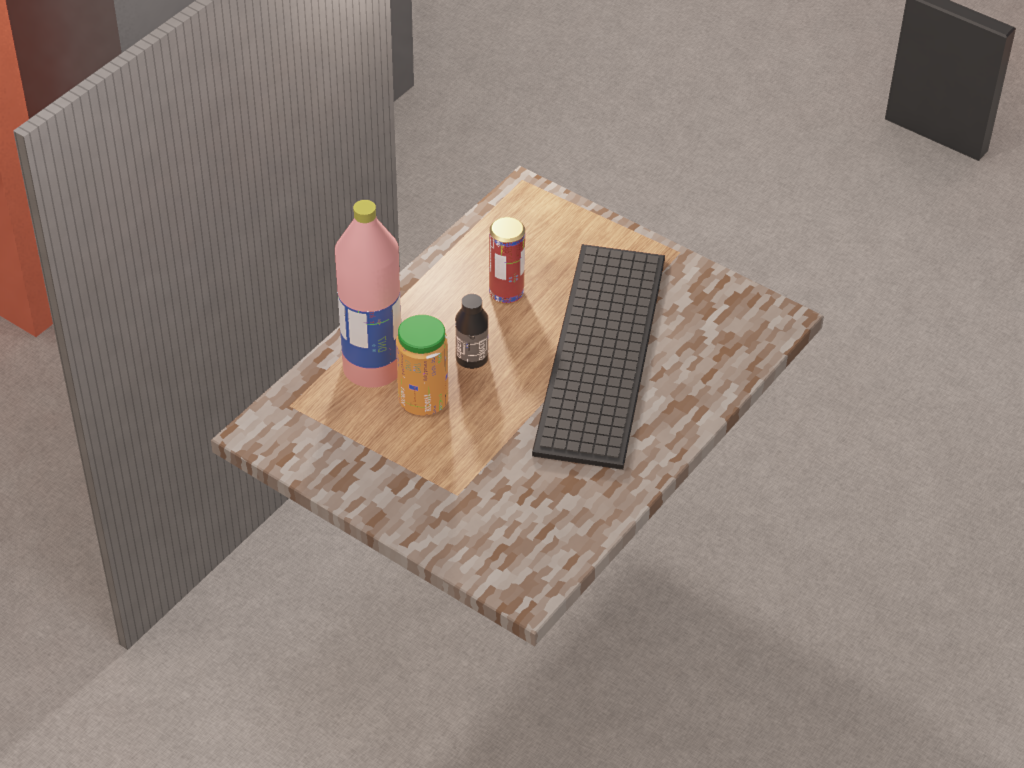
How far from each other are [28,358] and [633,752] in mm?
1436

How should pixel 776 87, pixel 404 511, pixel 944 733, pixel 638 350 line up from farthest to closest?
pixel 776 87 > pixel 944 733 > pixel 638 350 > pixel 404 511

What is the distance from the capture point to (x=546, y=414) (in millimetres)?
3038

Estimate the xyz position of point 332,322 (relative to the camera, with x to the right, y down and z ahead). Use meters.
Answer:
(-0.312, -0.107, 3.712)

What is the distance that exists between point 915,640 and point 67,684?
144.6cm

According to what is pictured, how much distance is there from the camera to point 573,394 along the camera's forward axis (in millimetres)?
3061

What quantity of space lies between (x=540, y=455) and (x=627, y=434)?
128 millimetres

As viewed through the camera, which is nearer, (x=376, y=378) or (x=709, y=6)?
(x=376, y=378)

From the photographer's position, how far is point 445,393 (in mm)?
3041

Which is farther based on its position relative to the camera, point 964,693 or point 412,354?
point 964,693

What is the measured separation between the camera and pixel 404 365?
2.983 metres

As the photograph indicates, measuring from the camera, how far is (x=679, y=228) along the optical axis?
437.9 centimetres

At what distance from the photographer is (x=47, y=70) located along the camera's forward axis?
3.976 metres

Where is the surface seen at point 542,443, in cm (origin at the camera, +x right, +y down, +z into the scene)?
(4.3, 8.4, 299.6)

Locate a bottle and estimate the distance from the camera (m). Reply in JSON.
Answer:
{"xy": [368, 298], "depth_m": 2.957}

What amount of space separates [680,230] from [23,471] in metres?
1.408

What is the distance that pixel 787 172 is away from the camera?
4502mm

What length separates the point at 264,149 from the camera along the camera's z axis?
129.58 inches
